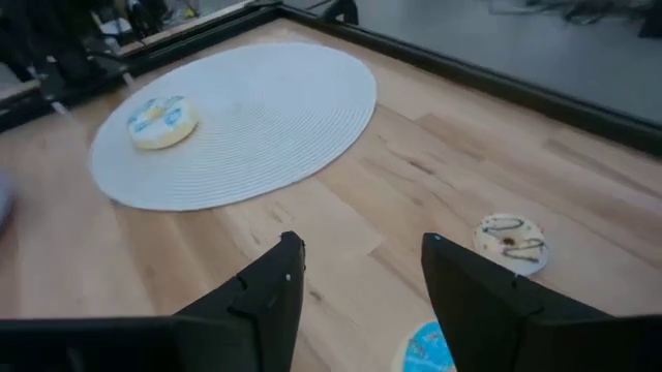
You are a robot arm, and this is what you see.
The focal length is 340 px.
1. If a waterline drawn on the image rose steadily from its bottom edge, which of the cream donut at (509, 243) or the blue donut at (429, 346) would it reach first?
the blue donut
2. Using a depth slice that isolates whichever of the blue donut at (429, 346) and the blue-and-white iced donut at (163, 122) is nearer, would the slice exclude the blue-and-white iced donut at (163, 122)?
yes
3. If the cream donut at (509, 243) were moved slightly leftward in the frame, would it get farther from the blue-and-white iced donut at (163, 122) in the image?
no
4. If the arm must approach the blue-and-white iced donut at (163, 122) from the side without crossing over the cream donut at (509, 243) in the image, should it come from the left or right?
left
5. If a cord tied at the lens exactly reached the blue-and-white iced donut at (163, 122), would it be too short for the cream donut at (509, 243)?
no
